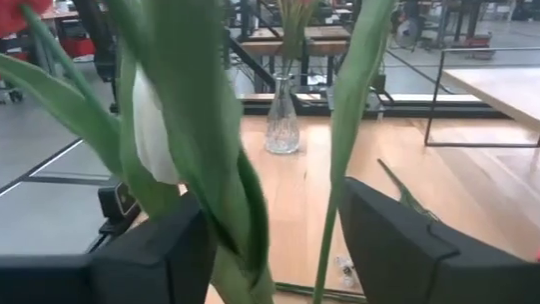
the green leaf at <103, 142> left-right relation to gripper: left
Camera frame vertical offset sign from the gripper's centerline for the green leaf at <103, 142>: up
